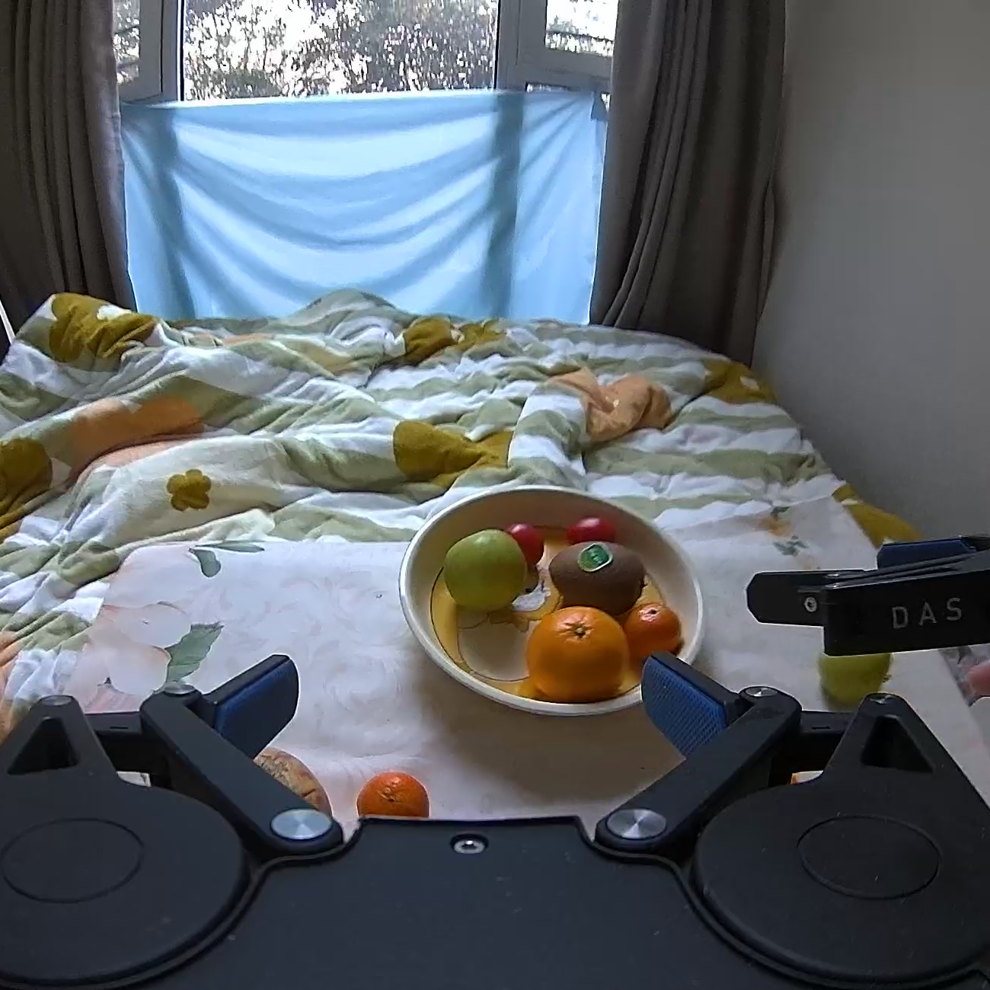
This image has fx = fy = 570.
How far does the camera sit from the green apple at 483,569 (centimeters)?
Maybe 34.4 centimeters.
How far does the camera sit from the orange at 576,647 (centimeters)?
Maybe 29.3 centimeters.
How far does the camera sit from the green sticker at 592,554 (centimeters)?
Maybe 35.2 centimeters.
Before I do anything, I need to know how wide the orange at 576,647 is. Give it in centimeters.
I'd estimate 5.6 centimeters.
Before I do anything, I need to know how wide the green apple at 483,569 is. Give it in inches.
I'd say 2.0 inches.
